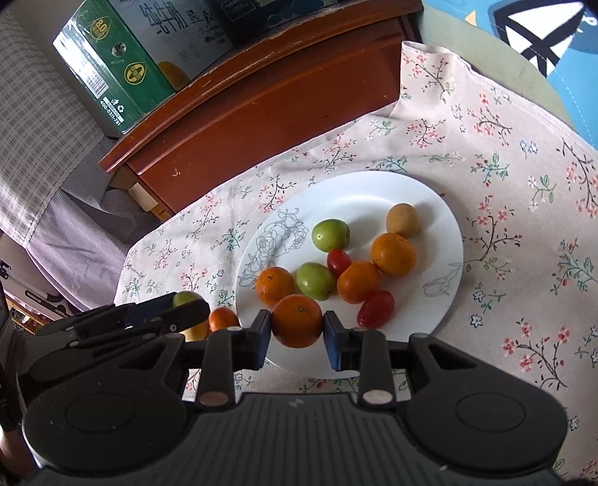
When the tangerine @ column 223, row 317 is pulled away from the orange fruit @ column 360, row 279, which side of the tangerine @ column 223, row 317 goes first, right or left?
left
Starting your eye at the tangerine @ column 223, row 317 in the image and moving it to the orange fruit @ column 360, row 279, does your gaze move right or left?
right
